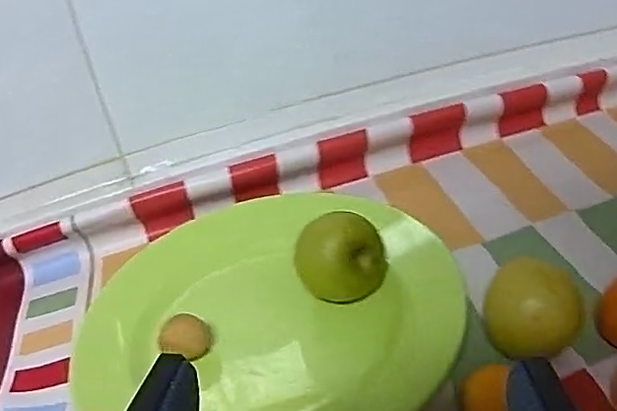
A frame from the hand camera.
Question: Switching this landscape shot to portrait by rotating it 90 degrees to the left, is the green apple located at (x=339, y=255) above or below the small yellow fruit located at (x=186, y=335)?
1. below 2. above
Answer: 2.

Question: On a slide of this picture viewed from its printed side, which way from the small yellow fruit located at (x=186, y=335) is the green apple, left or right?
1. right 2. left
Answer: 1.

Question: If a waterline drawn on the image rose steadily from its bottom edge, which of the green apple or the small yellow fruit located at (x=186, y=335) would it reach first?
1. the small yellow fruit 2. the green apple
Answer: 1.

